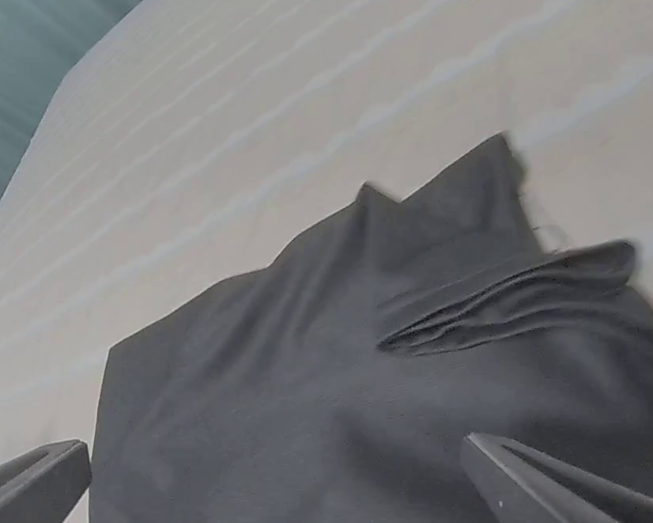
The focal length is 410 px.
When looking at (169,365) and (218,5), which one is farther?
(218,5)

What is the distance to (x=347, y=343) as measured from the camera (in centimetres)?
17.5

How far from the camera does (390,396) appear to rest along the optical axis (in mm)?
155

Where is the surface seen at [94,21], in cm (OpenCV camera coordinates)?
(-93.0, -99.1, 135.9)

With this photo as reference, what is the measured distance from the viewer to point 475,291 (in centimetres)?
15.3

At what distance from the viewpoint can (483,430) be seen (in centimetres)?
13.5

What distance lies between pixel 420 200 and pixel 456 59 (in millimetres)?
116

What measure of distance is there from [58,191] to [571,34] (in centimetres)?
65.5

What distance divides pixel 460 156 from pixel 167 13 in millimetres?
824

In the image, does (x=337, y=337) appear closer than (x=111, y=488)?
Yes

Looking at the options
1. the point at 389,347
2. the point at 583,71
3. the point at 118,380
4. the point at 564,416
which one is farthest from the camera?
the point at 118,380

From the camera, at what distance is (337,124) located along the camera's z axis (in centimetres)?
27.1

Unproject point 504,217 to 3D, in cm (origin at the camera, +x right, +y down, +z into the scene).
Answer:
(7.4, -1.8, 16.6)

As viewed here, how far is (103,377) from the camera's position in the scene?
270 millimetres

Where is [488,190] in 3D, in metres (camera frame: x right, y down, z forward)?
(0.071, -0.030, 0.174)

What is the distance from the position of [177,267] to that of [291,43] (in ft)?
0.781

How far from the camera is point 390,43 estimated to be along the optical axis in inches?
11.13

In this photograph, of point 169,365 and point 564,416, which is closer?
point 564,416

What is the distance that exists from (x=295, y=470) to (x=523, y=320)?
0.106 metres

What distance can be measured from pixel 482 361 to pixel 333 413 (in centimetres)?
6.2

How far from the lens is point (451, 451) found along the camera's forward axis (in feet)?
0.449

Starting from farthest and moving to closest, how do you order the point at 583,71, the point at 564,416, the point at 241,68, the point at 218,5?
1. the point at 218,5
2. the point at 241,68
3. the point at 583,71
4. the point at 564,416

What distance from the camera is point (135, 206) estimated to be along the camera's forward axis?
0.374 meters
